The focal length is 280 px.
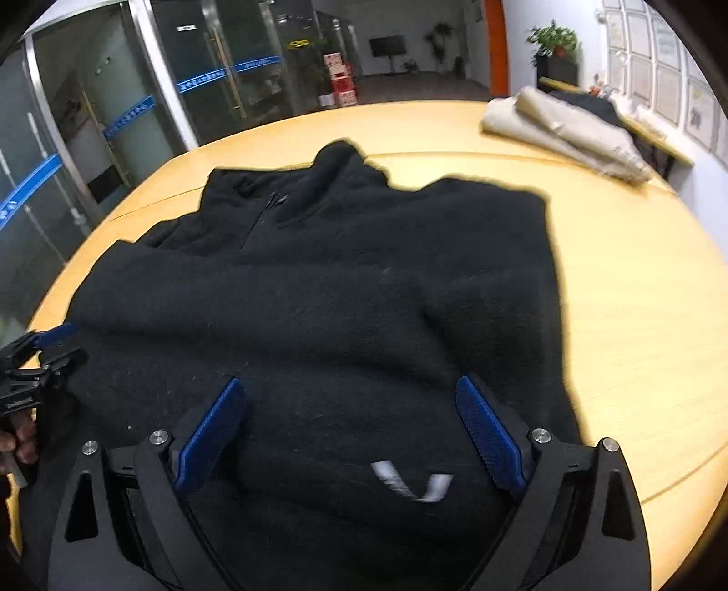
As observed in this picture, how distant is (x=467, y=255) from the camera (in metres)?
0.146

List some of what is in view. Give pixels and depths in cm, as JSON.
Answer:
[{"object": "white logo", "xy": [437, 487], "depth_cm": 7.8}, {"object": "jacket", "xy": [319, 295], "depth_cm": 14.3}]

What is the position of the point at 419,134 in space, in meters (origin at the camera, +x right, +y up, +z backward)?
(0.110, 0.262, -0.377)

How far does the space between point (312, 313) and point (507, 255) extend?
4.34 inches

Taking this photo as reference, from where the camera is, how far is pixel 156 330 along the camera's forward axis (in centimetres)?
15.3

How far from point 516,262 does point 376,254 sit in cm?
8.3

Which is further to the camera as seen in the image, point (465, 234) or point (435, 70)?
point (435, 70)

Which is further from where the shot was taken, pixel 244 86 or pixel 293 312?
pixel 244 86

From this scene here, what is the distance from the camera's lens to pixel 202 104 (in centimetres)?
183.1

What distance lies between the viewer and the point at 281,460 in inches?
3.65

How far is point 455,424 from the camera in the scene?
3.83 inches

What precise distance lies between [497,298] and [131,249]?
326mm

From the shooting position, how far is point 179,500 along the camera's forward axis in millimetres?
43

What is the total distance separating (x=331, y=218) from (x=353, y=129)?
0.328 m

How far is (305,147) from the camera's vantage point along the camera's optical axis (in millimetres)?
419

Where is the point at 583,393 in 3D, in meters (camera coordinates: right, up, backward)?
(0.134, -0.053, -0.113)

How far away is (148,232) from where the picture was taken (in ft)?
1.019
